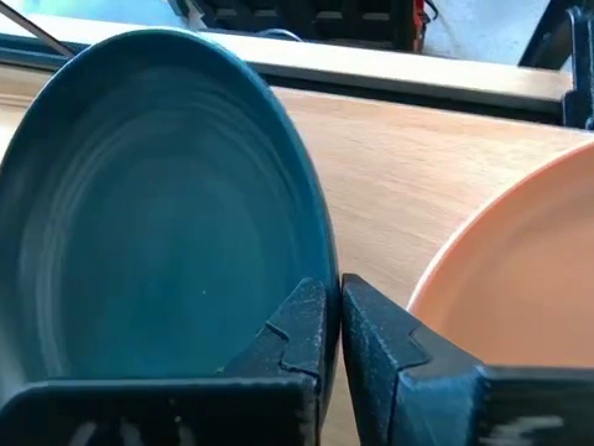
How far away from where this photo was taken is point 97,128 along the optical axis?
179 millimetres

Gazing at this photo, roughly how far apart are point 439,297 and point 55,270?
176mm

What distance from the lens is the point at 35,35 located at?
289 millimetres

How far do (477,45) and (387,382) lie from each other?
122.5 cm

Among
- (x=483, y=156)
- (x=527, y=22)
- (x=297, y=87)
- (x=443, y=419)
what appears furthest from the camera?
(x=527, y=22)

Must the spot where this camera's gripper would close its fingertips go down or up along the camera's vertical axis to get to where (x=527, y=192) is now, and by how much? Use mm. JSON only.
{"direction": "up", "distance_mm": 28}

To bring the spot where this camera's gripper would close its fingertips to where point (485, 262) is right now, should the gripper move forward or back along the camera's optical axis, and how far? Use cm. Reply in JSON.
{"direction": "forward", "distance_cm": 2.7}

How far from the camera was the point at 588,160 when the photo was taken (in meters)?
0.122

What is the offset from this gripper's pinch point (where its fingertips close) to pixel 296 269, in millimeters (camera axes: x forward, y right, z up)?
(21, -10, 4)

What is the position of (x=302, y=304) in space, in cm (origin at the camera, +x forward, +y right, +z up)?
(8.4, 0.1, -1.7)

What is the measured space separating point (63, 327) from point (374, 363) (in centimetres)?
17.3

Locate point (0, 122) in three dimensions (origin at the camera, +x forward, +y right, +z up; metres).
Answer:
(0.309, -0.232, 0.079)

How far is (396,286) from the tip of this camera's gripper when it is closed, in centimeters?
6.5

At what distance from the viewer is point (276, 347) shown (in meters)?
0.066

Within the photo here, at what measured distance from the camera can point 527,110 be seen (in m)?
0.188

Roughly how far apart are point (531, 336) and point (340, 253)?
0.076 metres

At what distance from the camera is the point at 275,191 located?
0.446 ft

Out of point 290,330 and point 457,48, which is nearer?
point 290,330

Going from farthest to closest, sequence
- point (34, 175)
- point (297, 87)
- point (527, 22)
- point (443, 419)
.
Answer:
point (527, 22)
point (297, 87)
point (34, 175)
point (443, 419)

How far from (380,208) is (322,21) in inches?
34.52

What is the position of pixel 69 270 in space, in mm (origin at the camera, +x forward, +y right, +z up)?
(191, -109, -23)

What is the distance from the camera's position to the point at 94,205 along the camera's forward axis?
18.7cm

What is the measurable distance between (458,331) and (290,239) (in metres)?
0.067

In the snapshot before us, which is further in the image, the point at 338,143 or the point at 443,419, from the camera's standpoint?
the point at 338,143

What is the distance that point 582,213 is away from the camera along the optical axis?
0.133 metres

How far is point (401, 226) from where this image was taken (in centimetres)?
16.9

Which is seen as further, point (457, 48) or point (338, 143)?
point (457, 48)
